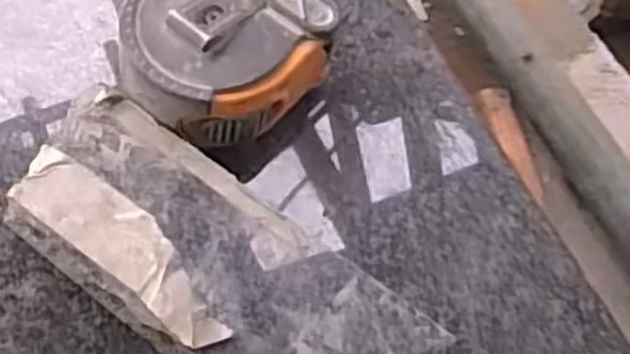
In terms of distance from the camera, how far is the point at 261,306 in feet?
0.826

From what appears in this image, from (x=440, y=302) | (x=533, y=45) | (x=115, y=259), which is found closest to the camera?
(x=115, y=259)

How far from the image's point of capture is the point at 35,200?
9.92 inches

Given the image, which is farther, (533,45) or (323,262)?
(533,45)

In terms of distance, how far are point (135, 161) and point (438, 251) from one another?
0.367 feet

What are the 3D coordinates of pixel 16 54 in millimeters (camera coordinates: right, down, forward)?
(-119, -49, 298)

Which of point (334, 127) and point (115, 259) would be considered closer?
point (115, 259)

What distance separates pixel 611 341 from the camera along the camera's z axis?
0.292m

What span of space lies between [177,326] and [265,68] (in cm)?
9.1

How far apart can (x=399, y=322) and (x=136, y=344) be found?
0.085m

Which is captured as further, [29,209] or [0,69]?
[0,69]

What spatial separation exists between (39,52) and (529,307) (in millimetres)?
204

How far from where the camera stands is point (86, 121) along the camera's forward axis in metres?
0.271

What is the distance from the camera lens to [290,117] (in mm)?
308

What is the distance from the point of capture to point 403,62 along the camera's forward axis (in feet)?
1.087

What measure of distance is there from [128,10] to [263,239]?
0.093 m

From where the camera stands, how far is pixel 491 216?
0.306 meters

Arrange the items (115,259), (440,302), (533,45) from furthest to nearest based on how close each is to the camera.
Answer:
(533,45) → (440,302) → (115,259)

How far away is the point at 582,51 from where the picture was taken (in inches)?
35.72

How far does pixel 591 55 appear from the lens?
35.70 inches

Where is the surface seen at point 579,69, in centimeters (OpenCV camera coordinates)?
(26.3, -11.1, 90.0)

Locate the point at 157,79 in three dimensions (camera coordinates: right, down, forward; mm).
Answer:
(-53, -33, 261)

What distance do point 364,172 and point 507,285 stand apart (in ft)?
0.205
